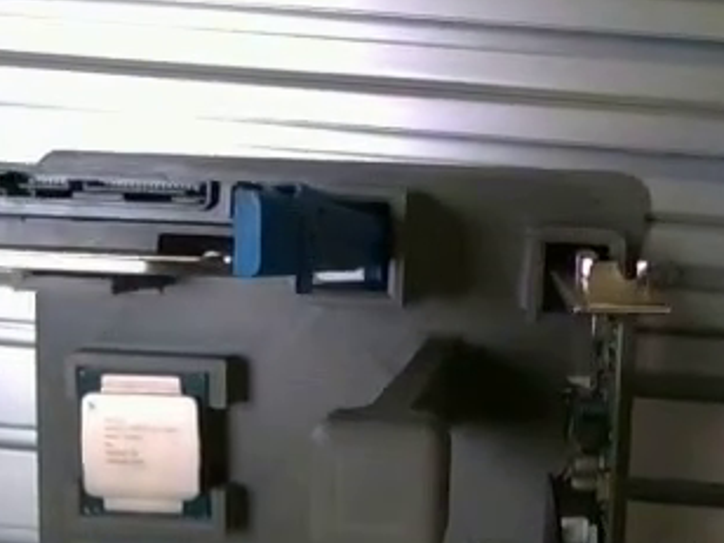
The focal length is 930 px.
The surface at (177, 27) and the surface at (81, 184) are 17.1 centimeters apart.
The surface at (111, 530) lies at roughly 34.6 centimeters from the camera.
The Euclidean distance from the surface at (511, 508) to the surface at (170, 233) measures 19.3 centimeters.
